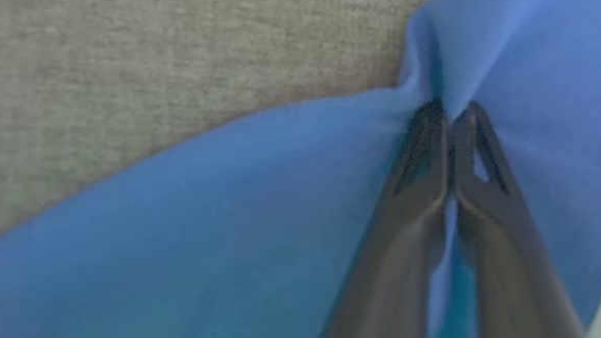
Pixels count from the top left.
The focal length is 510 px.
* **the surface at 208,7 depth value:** 3 inches
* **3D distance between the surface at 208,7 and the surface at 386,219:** 2 inches
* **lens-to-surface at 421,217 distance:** 3 inches
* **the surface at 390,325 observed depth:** 3 inches
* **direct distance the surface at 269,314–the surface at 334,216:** 1 inch
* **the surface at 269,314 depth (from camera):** 4 inches
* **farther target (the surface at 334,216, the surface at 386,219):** the surface at 334,216
